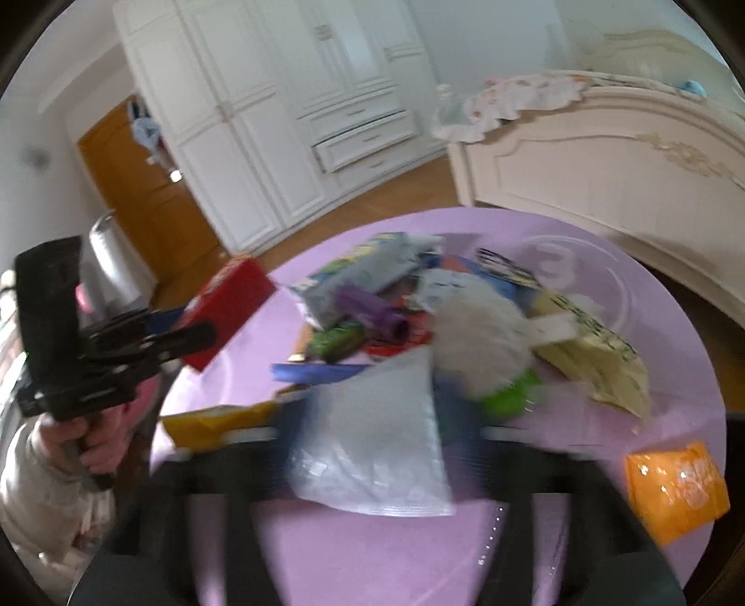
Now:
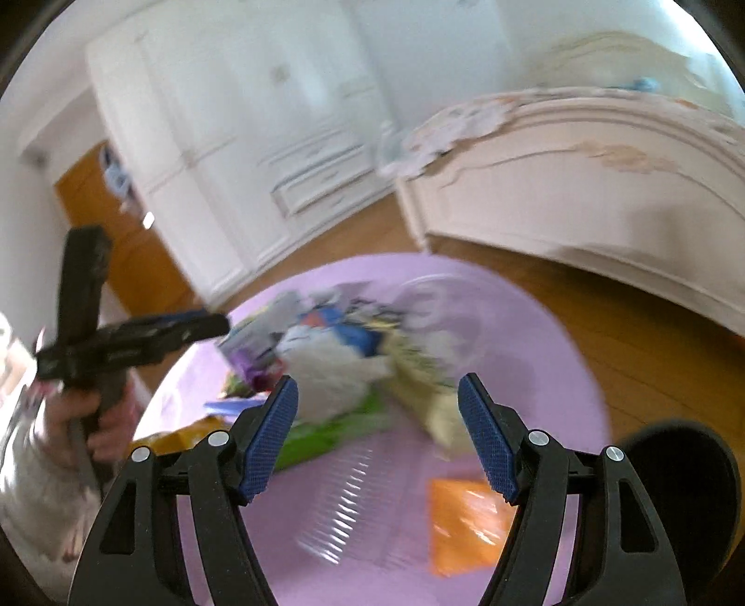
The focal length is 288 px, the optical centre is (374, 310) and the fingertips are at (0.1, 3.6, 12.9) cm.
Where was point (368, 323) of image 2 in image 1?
[511, 277]
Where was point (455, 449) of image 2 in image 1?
[646, 422]
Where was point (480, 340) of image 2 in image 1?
[623, 308]
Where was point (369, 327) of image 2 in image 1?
[514, 281]
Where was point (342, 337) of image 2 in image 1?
[498, 289]
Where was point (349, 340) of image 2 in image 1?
[505, 293]
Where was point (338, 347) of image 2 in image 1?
[503, 300]
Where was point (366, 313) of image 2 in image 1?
[499, 266]
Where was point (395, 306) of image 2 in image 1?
[519, 264]
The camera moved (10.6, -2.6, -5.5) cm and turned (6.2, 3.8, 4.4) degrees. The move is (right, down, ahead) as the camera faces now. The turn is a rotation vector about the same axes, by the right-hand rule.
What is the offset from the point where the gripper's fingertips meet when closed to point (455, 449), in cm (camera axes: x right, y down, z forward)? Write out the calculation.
In image 1: (646, 422)
Lens distortion: too large to triangulate
Depth by eye ≈ 16.4 cm
Right of the camera ≈ 5.2 cm
Down from the camera ≈ 8.9 cm
Offset = (right, down, depth) − fingertips = (5.2, 8.9, 16.4) − (0.1, 3.6, 12.9) = (5.1, 5.3, 3.5) cm
Between the fingers? no
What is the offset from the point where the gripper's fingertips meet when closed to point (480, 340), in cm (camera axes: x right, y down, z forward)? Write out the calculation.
In image 1: (623, 308)
Lens distortion: too large to triangulate
Depth by eye ≈ 25.4 cm
Right of the camera ≈ 9.9 cm
Down from the camera ≈ 2.8 cm
Offset = (right, down, depth) − fingertips = (9.9, 2.8, 25.4) − (0.1, 3.6, 12.9) = (9.8, -0.8, 12.5) cm
Between the fingers? no
